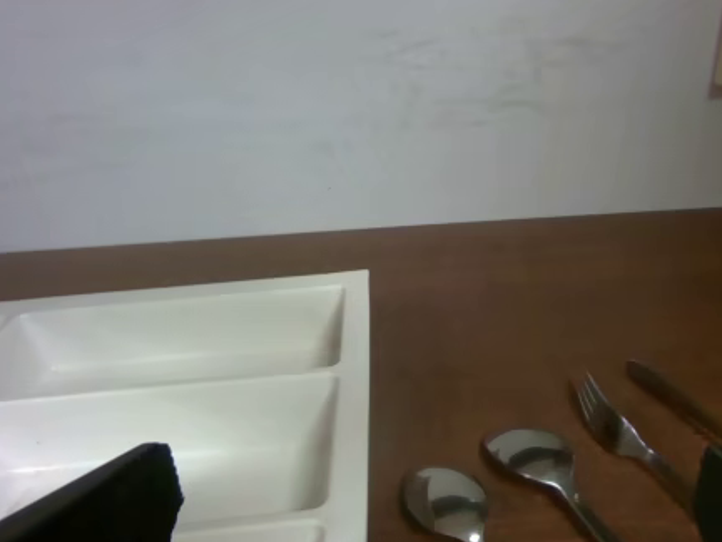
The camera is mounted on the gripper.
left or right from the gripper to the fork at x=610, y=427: right
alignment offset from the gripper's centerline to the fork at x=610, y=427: right: 10.9 centimetres, down: 15.2 centimetres
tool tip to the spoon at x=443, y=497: 21.8 centimetres
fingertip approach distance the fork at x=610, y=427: 19.1 centimetres
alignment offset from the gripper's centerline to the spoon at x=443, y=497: right: 0.7 centimetres, down: 16.3 centimetres
